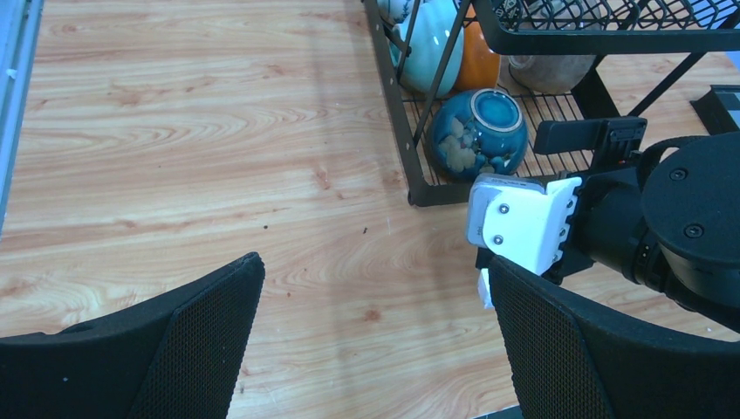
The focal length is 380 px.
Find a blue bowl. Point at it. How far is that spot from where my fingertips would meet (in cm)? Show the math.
Where the fingertips would meet: pixel (374, 260), depth ≈ 14.9 cm
Blue bowl: pixel (479, 127), depth ≈ 40.2 cm
Ahead = object depth − fingertip depth = 40.2 − 14.9 = 25.3 cm
Right of the fingertips ≈ 11.0 cm
Down from the fingertips ≈ -11.1 cm
Distance = √(ahead² + right² + down²) = √(25.3² + 11.0² + (-11.1)²) = 29.7 cm
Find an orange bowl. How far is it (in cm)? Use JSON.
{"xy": [476, 76], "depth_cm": 46.2}
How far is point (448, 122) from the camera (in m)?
0.420
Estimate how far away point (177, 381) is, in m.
0.087
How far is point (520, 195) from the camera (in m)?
0.208
